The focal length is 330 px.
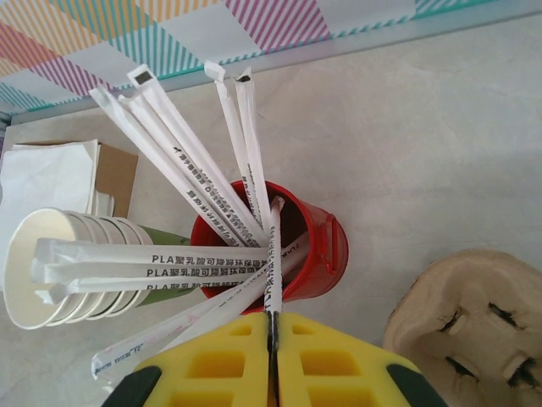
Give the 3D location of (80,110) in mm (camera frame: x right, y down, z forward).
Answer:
(-324, -163, 574)

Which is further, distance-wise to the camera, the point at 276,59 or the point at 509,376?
the point at 276,59

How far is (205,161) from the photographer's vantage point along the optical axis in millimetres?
228

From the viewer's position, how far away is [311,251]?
8.34 inches

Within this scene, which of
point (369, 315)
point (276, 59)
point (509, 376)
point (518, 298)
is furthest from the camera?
point (276, 59)

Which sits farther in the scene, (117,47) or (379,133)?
(117,47)

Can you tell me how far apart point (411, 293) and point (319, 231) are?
0.069 metres

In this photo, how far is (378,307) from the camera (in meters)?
0.295

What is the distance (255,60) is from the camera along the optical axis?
417mm

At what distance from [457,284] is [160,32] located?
1.301 feet

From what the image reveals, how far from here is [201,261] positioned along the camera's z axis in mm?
239

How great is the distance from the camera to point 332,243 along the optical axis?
24.4cm

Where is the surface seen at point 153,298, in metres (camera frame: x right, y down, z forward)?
(-0.107, 0.089, 0.313)

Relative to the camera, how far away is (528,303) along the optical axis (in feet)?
0.600

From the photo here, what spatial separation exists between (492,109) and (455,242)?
0.117 metres

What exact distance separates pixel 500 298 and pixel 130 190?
424 millimetres

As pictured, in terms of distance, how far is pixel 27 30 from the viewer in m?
0.403

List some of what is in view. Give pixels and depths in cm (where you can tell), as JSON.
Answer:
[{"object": "wrapped stirrer", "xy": [273, 263]}, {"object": "red cup", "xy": [325, 247], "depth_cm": 22.6}]
